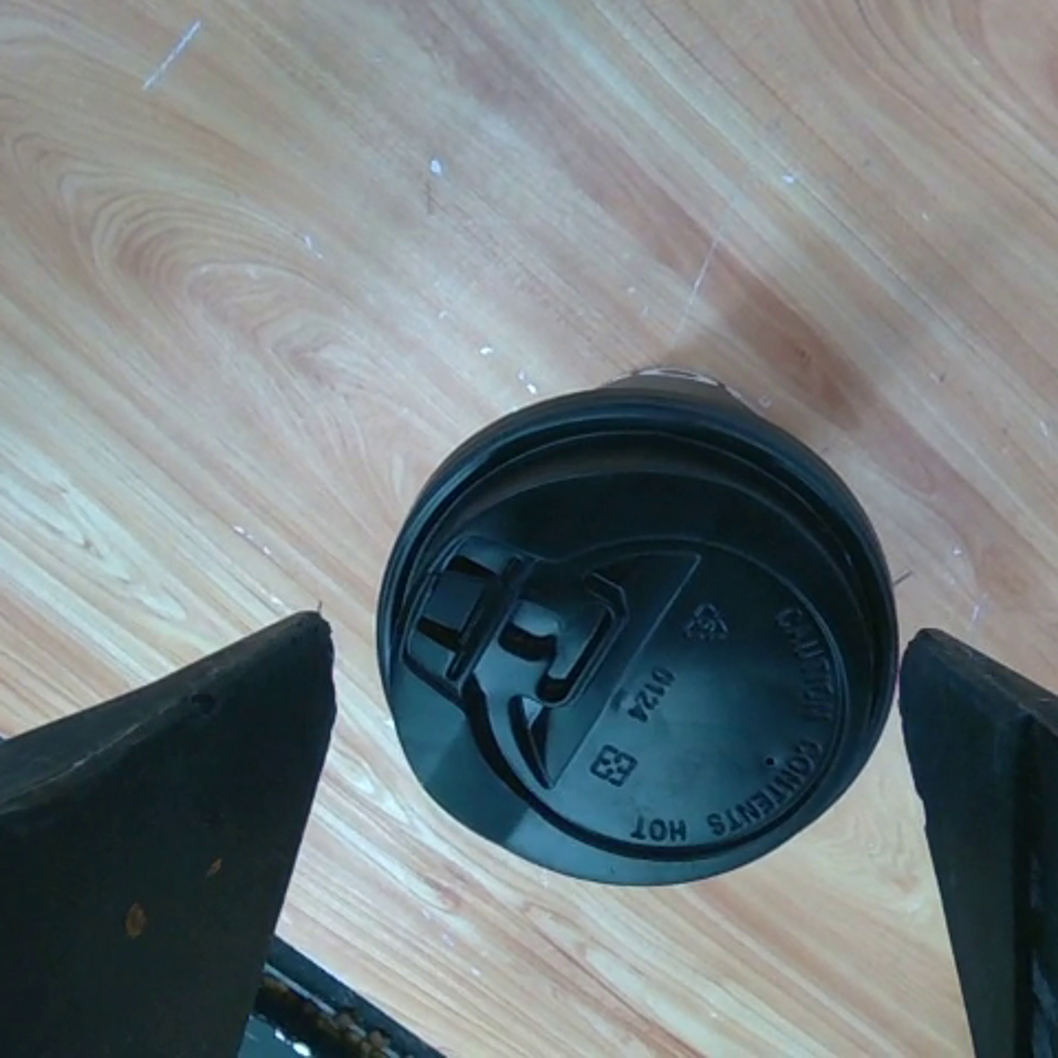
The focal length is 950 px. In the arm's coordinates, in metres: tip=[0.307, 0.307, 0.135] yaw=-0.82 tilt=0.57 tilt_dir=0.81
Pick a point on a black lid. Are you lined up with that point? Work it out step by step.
Black lid: at (638, 629)
Where the gripper would land: (614, 638)
Offset right in the image ~ 0.004 m
Offset up in the image ~ 0.004 m
Image right, in the arm's axes = (cos(yaw), sin(yaw)) = (cos(-0.82), sin(-0.82)) = (0.682, -0.731)
Image up, in the arm's axes = (-sin(yaw), cos(yaw)) = (0.731, 0.682)
Move = offset right * image right + offset up * image up = 0.004 * (0.682, -0.731) + 0.004 * (0.731, 0.682) = (0.006, 0.000) m
Goal = tip + move = (0.307, 0.307) + (0.006, 0.000) = (0.313, 0.307) m
Length of the move = sqrt(0.006**2 + 0.000**2) = 0.006 m
Lined up (within 0.02 m)? 0.006 < 0.02, so yes
